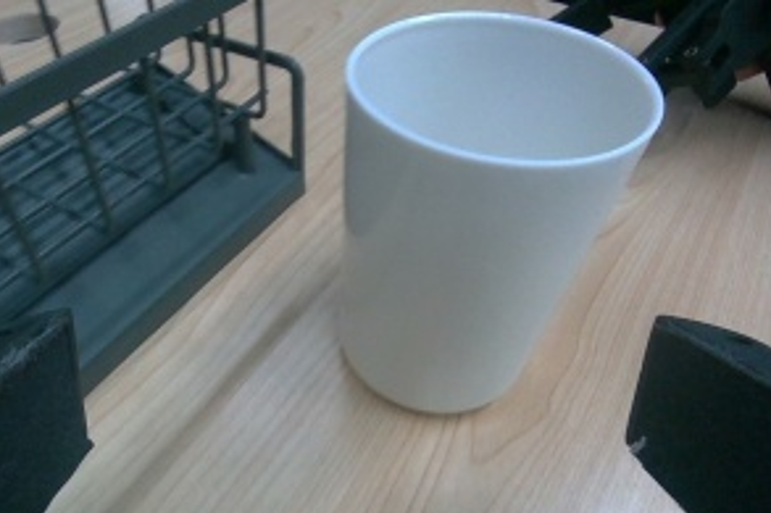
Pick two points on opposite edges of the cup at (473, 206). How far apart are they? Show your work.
Physical size ≈ 6.5 cm
Edges: (346, 135), (578, 265)
Size in the image = √((578 − 346)² + (265 − 135)²) = 266 px
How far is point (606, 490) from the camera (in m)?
0.175
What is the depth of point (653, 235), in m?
0.250
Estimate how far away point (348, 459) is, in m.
0.182
